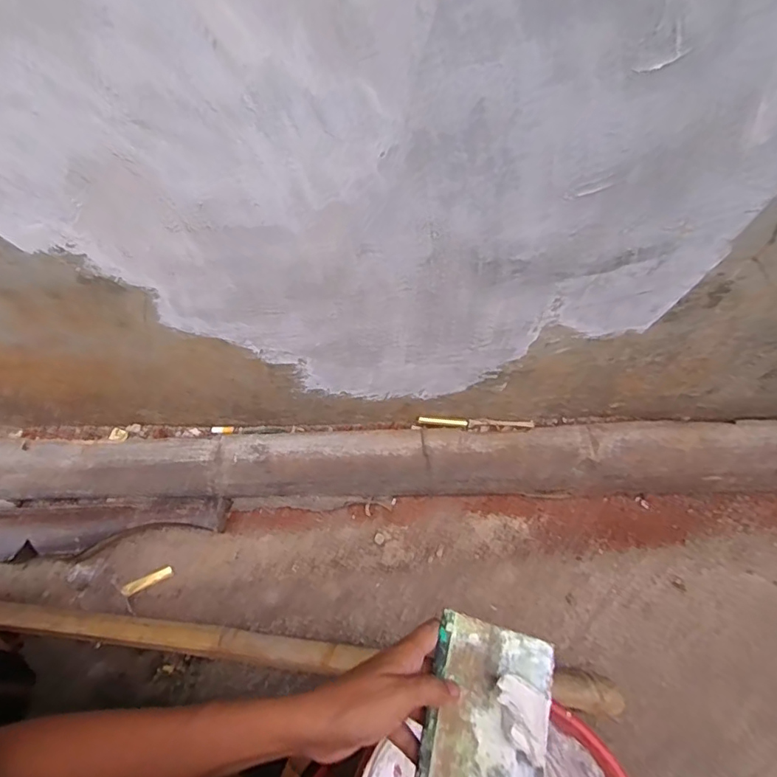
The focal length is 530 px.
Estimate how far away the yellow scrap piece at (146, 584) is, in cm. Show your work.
Opposite edges: (121, 594), (172, 568)
Physical size ≈ 6.9 cm
Size in pixels = √((172 - 121)² + (594 - 568)²) = 57 px
Distance from the camera = focal length × physical size / size in pixels = 530 × 6.9 / 57 = 64.2 cm
